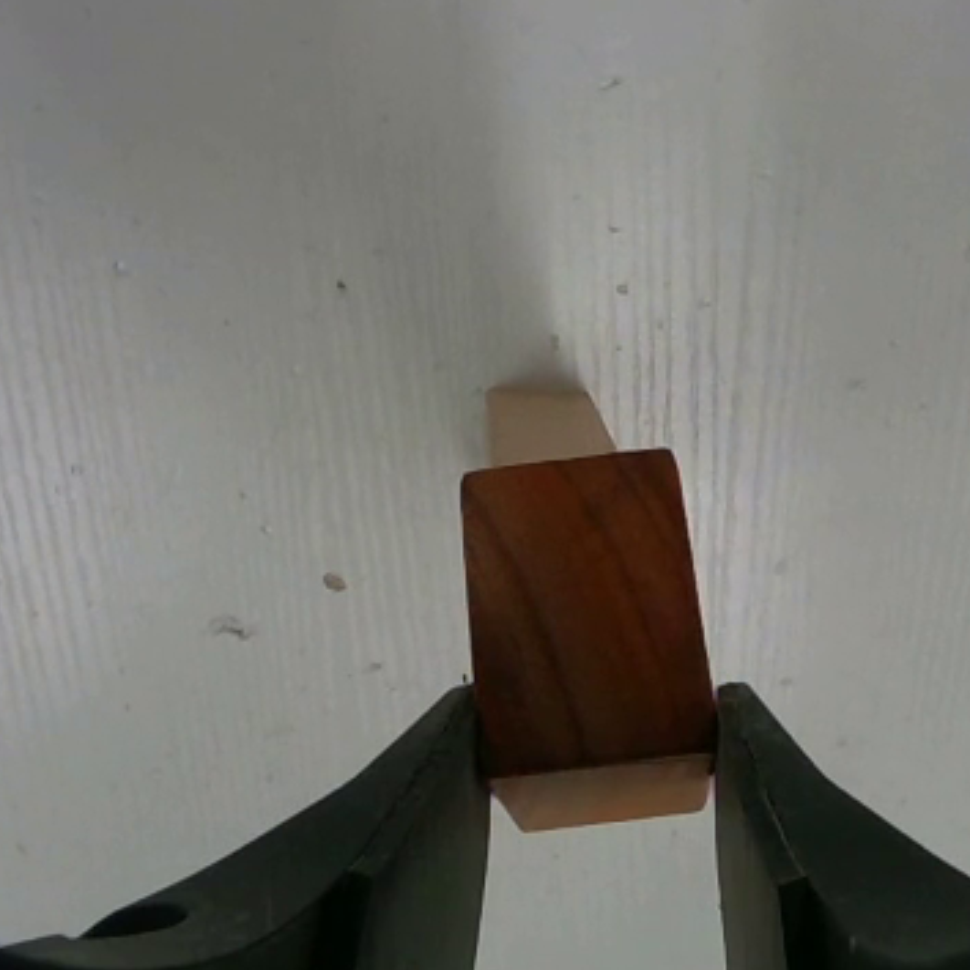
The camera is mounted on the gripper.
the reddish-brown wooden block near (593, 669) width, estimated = 3.0 cm
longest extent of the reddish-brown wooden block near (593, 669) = 5.0 cm
